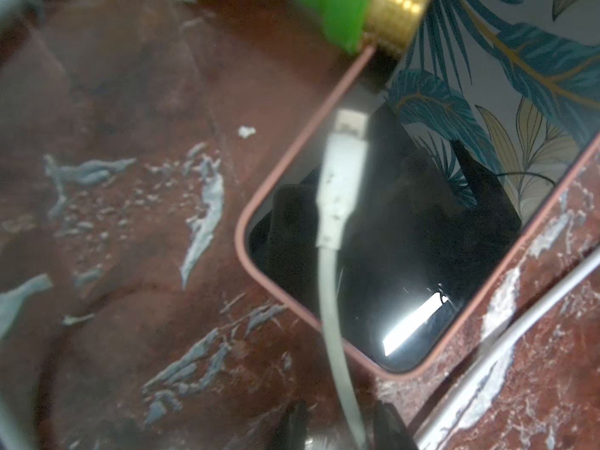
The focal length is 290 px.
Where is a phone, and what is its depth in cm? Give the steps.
Location: (513, 83)
Edges: (357, 59), (550, 206)
Span in pixels = √((550 − 357)² + (206 − 59)²) = 243 px
Actual span ≈ 7.5 cm
Depth = focal length × actual span / span in pixels = 290 × 7.5 / 243 = 9.0 cm
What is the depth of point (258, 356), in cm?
9.5
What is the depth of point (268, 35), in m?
0.086
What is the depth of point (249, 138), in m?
0.089
